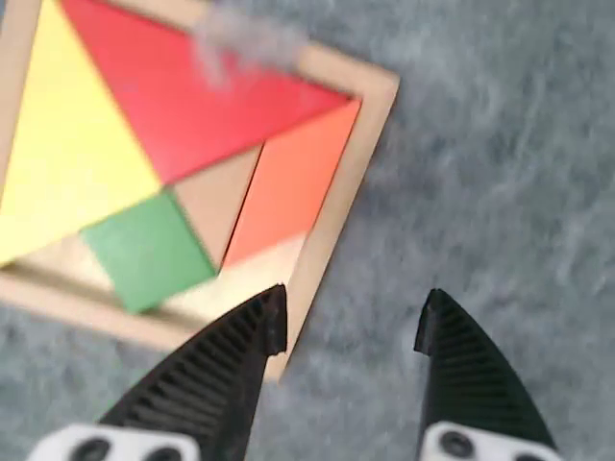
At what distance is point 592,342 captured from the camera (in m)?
0.17

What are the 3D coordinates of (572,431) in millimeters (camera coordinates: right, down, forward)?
(108, 85, 184)

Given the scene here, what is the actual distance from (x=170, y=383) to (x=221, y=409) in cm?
1.3

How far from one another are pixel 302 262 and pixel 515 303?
0.09 metres

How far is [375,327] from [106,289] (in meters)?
0.10

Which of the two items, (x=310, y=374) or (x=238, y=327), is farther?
(x=310, y=374)

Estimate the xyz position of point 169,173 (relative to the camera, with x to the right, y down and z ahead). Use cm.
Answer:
(-4.9, -1.9, 14.5)

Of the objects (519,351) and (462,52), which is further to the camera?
(519,351)

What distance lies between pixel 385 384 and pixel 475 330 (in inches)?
3.23

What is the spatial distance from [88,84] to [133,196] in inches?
1.46

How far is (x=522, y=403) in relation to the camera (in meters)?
0.08

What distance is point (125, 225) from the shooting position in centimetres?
14.9

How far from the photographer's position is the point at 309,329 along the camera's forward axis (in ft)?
0.56

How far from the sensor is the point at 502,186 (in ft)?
0.52

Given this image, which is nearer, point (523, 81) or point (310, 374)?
point (523, 81)

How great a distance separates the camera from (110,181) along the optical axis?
0.14m

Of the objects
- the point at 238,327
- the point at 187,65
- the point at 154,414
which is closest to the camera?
the point at 154,414

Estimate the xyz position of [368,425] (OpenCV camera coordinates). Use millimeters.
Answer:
(21, 81, 181)

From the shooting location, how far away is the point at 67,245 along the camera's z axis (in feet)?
0.52

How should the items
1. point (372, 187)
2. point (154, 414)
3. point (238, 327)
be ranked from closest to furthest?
point (154, 414), point (238, 327), point (372, 187)

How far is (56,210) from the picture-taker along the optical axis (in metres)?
0.15

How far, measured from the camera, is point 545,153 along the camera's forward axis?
0.15 meters

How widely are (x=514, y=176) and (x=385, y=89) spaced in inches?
2.26
